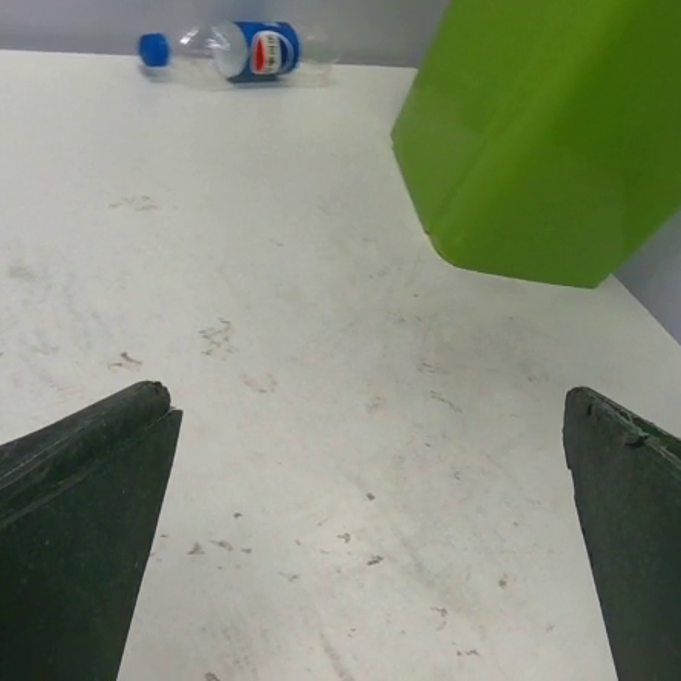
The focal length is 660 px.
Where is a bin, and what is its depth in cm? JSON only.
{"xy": [619, 60], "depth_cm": 50.3}
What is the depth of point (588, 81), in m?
0.52
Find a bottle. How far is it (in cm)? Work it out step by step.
Position in the image: (236, 52)
Endpoints: (237, 22), (237, 83)
Size in the image = 83 - 22 = 61 px
True size: about 6.0 cm
Distance = focal length * true size / size in the image = 660 * 6.0 / 61 = 64.9 cm
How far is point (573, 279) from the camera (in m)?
0.73
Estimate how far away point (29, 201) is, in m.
0.49
